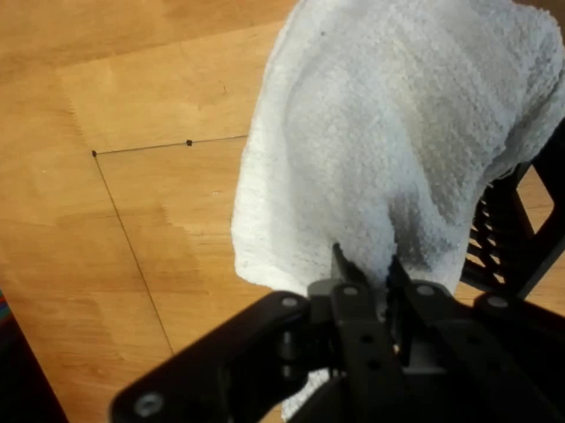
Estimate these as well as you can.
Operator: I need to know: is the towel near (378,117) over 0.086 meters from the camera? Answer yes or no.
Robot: Yes.
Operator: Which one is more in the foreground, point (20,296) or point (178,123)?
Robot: Point (178,123).
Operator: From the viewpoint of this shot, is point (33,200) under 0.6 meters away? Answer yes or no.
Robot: Yes.
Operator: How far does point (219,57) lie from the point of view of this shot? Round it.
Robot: 0.32 meters.
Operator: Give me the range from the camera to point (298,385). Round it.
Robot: 0.12 meters.
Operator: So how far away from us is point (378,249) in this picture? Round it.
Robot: 0.13 meters.
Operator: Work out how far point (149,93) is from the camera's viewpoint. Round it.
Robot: 0.35 meters.
